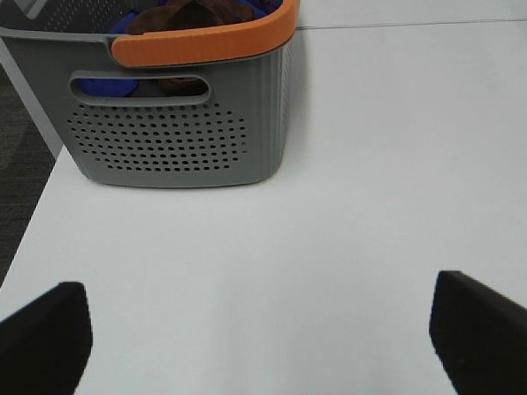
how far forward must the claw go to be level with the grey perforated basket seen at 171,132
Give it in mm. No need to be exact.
Still 302 mm.
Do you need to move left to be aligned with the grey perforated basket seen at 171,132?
Yep
